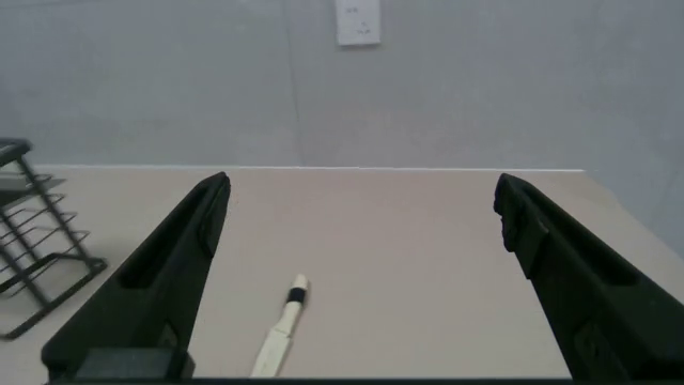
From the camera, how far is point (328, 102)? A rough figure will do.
It's roughly 753 millimeters from the lens.
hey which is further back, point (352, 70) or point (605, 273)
My answer is point (352, 70).
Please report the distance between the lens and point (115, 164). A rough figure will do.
Looks like 939 millimeters.
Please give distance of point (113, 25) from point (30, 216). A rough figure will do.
It's about 435 millimeters.
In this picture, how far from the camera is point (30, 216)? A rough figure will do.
Close to 667 millimeters.
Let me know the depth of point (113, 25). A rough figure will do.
About 756 millimeters from the camera.
